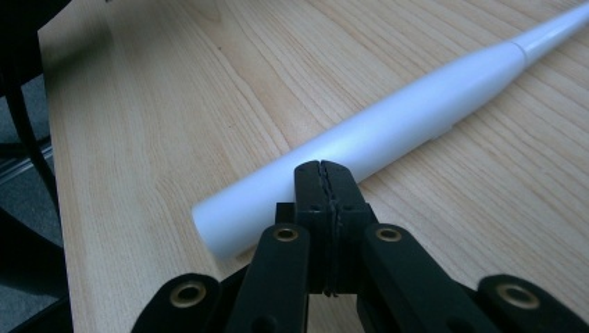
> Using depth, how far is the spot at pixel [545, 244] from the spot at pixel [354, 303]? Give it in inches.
2.7 in.
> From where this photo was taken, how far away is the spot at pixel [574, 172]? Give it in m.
0.115 m.
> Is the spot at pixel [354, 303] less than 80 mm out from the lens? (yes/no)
No.
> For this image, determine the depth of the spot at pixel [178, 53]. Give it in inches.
7.8 in.
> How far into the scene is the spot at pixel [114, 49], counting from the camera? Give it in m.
0.215 m.
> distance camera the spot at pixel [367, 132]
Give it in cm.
12.2 cm.
